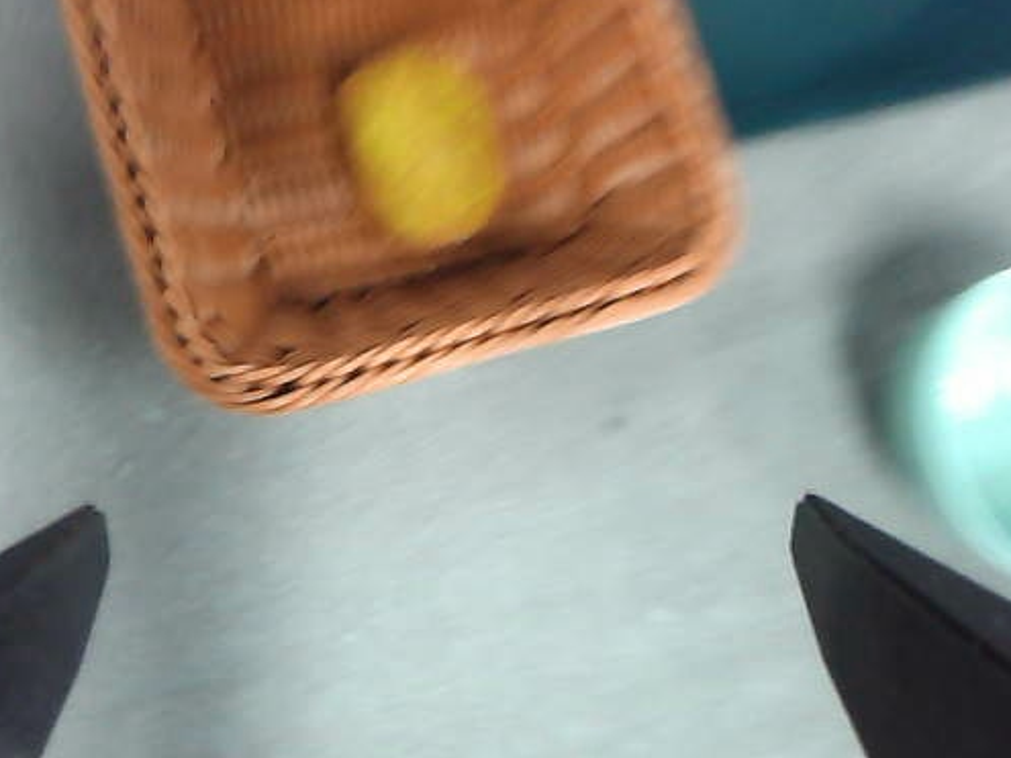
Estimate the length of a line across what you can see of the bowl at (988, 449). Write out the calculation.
Physical size ~ 10.8 cm
Endpoints: (988, 278), (988, 558)
Apparent size = 558 - 278 = 280 px
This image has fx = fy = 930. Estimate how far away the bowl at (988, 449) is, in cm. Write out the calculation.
Distance from the camera = focal length * physical size / apparent size = 930 * 10.8 / 280 = 35.9 cm
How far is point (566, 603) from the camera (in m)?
0.35
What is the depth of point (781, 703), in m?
0.36
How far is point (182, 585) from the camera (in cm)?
32.6
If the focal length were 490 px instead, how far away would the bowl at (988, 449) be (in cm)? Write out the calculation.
Distance from the camera = focal length * physical size / apparent size = 490 * 10.8 / 280 = 18.9 cm
